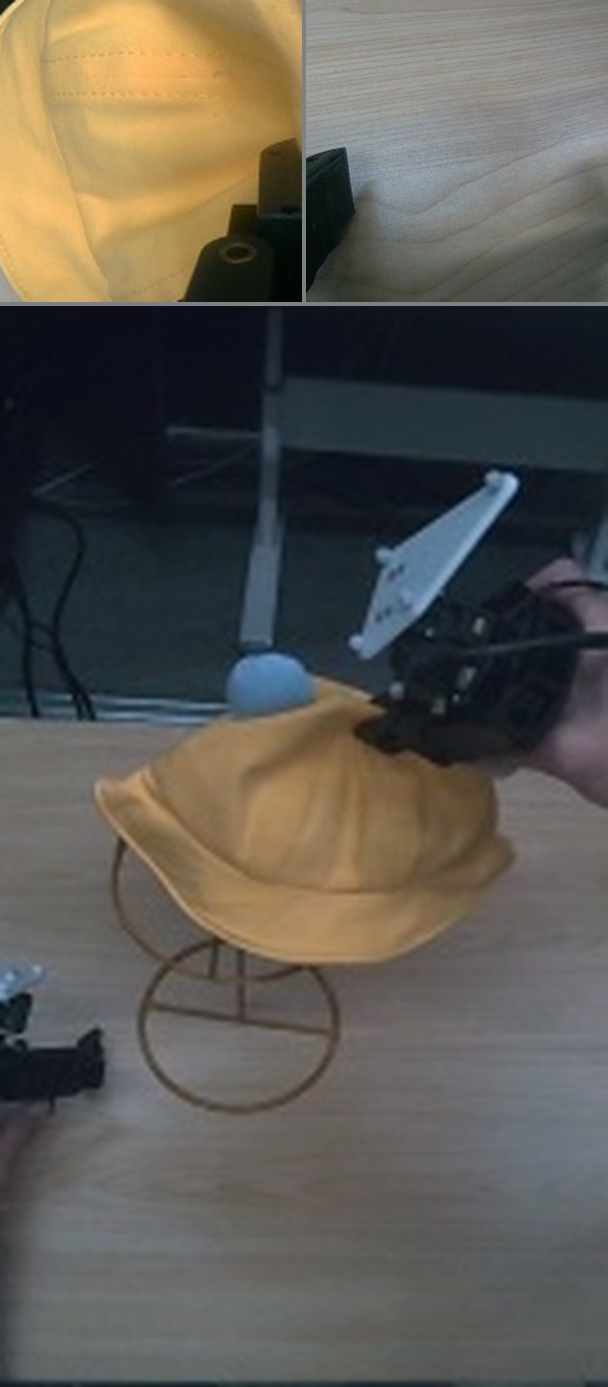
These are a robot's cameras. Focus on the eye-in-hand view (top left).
the yellow hat at column 169, row 95 distance to camera (centimetres):
13.5
distance the yellow hat at column 169, row 95 to the spot at pixel column 156, row 195 (centimetres):
3.4
real distance the spot at pixel column 298, row 197 to the spot at pixel column 216, row 184 (centimetres):
6.2
range to the spot at pixel column 216, row 184 (centimetres):
14.2
the spot at pixel column 119, row 212 depth from viewpoint (centimetres):
16.1
the spot at pixel column 298, row 197 depth (centimetres):
8.0
3D dist the spot at pixel column 296, row 27 to the spot at pixel column 119, row 212 (centimetres):
9.5
